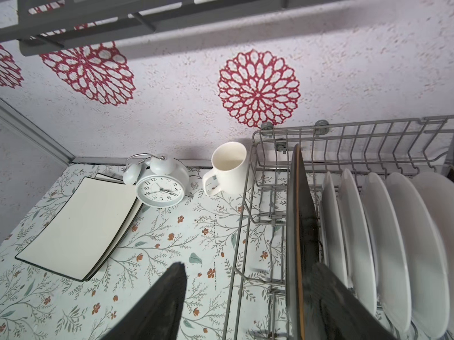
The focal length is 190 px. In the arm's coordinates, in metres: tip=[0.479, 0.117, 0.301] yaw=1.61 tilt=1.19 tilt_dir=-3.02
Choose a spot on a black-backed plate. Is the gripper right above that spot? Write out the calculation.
Black-backed plate: pixel (299, 206)
Where the gripper would land: (287, 322)
Offset right in the image ≈ 0.036 m
Offset up in the image ≈ 0.077 m
Image right, in the arm's axes = (cos(yaw), sin(yaw)) = (cos(1.61), sin(1.61)) = (-0.039, 0.999)
Image up, in the arm's axes = (-sin(yaw), cos(yaw)) = (-0.999, -0.039)
Move = offset right · image right + offset up · image up = 0.036 · (-0.039, 0.999) + 0.077 · (-0.999, -0.039) = (-0.078, 0.033) m
Target = tip + move = (0.479, 0.117) + (-0.078, 0.033) = (0.401, 0.150) m
Distance to move = √((-0.078)² + 0.033²) = 0.085 m
Lined up (within 0.02 m)? 0.085 ≥ 0.02, so no
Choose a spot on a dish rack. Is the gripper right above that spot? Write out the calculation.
Dish rack: pixel (346, 127)
Where the gripper would land: (287, 322)
Offset right in the image ≈ 0.173 m
Offset up in the image ≈ 0.309 m
Image right, in the arm's axes = (cos(yaw), sin(yaw)) = (cos(1.61), sin(1.61)) = (-0.039, 0.999)
Image up, in the arm's axes = (-sin(yaw), cos(yaw)) = (-0.999, -0.039)
Move = offset right · image right + offset up · image up = 0.173 · (-0.039, 0.999) + 0.309 · (-0.999, -0.039) = (-0.315, 0.161) m
Target = tip + move = (0.479, 0.117) + (-0.315, 0.161) = (0.164, 0.278) m
Distance to move = √((-0.315)² + 0.161²) = 0.354 m
Lined up (within 0.02 m)? 0.354 ≥ 0.02, so no
